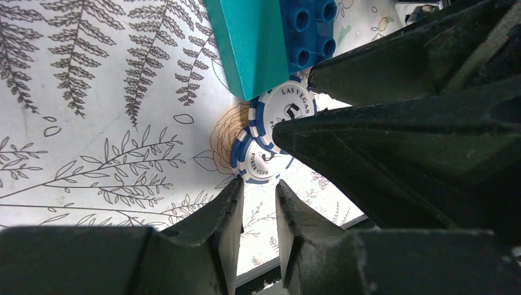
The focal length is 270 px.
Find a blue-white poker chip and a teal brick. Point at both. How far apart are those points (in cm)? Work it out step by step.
Blue-white poker chip: at (286, 104), depth ~ 13.2 cm
Teal brick: at (244, 19), depth ~ 9.7 cm
Difference across the image ~ 3.1 cm
Depth difference = 13.2 - 9.7 = 3.5 cm
Straight-line distance = sqrt(difference across the image**2 + depth difference**2) = sqrt(3.1**2 + 3.5**2) = 4.7 cm
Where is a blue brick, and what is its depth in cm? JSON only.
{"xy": [308, 15], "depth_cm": 11.2}
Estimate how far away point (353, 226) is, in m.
0.279
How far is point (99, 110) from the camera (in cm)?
9.5
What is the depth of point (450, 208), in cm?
8.1
